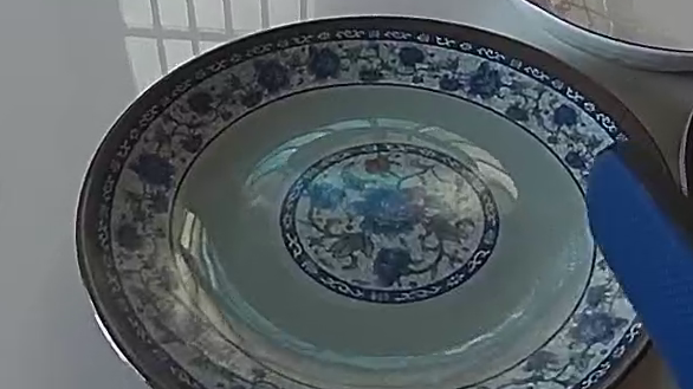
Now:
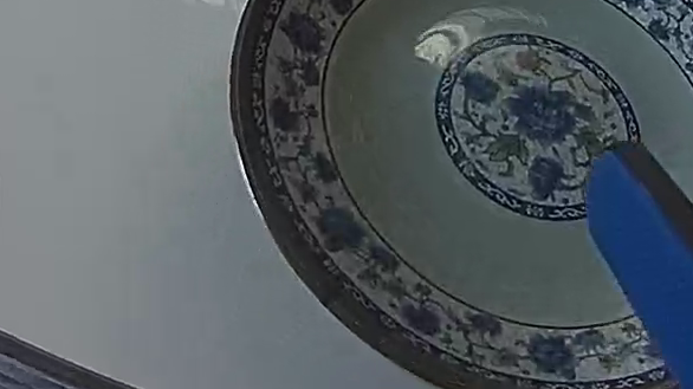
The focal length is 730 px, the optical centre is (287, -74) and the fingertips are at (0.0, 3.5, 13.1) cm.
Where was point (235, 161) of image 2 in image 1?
[78, 274]
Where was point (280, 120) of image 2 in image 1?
[126, 241]
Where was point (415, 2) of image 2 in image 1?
[265, 133]
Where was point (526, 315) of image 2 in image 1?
out of view
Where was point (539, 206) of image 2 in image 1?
[385, 291]
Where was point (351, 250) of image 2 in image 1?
[186, 342]
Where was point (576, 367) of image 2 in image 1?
out of view
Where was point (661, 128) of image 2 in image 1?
[525, 202]
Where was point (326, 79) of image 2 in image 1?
[175, 207]
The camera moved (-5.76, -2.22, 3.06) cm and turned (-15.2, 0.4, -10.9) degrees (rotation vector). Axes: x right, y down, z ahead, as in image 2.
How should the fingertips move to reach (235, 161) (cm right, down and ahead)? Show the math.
In image 1: (78, 274)
Lens distortion: too large to triangulate
Depth ~ 18.4 cm
Right of the camera ~ -1.4 cm
Down from the camera ~ 6.2 cm
From the fingertips = (right, down, depth) - fingertips = (-1.4, 6.2, 18.4) - (0.0, 3.5, 13.1) = (-1.4, 2.7, 5.3) cm
Between the fingers? no
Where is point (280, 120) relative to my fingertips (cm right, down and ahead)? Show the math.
In image 1: (126, 241)
Lens distortion: too large to triangulate
Depth ~ 17.6 cm
Right of the camera = (x - centre x) * depth / focal length = (280 - 287) * 17.6 / 730 = -0.2 cm
Down from the camera = (y - centre y) * depth / focal length = (120 - (-74)) * 17.6 / 730 = 4.7 cm
From the fingertips = (right, down, depth) - fingertips = (-0.2, 4.7, 17.6) - (0.0, 3.5, 13.1) = (-0.2, 1.2, 4.5) cm
Between the fingers? no
